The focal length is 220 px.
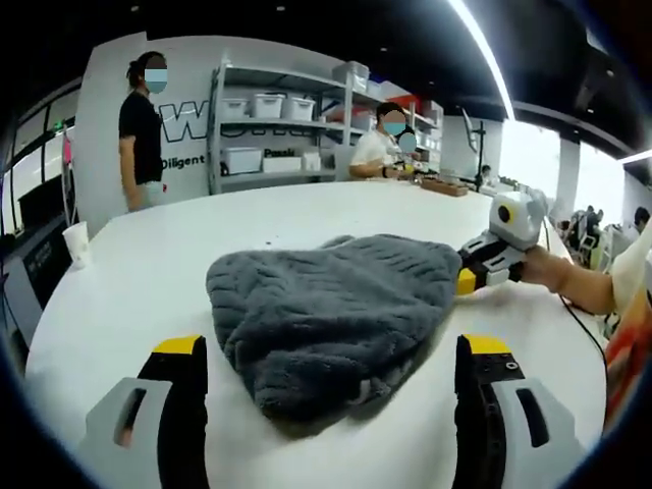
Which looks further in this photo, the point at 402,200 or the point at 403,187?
the point at 403,187

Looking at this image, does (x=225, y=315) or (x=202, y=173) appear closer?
(x=225, y=315)

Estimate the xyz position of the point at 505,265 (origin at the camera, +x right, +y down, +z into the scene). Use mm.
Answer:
(217, 27, 201)

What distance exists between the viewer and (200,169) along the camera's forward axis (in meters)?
2.04

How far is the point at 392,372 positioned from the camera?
0.12m

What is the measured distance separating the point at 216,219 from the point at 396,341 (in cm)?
51.7

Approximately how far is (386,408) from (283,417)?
0.238 feet

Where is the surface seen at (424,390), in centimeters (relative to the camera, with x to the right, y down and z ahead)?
(7.4, 11.5, 12.9)

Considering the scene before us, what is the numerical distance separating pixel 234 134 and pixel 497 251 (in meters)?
2.69

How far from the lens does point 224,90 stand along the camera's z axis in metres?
1.78

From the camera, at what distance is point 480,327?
187mm

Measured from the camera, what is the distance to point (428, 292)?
6.65 inches

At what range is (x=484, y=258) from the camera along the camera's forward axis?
0.25 m

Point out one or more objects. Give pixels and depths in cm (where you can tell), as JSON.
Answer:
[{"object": "paper cup", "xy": [74, 245]}, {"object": "white table", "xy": [153, 255], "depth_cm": 29.9}, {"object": "folded grey towel", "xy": [326, 306]}, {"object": "person", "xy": [140, 132]}]

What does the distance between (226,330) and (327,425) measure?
0.314 ft

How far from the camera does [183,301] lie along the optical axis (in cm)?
20.9

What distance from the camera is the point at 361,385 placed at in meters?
0.11

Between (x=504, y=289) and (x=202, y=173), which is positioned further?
(x=202, y=173)
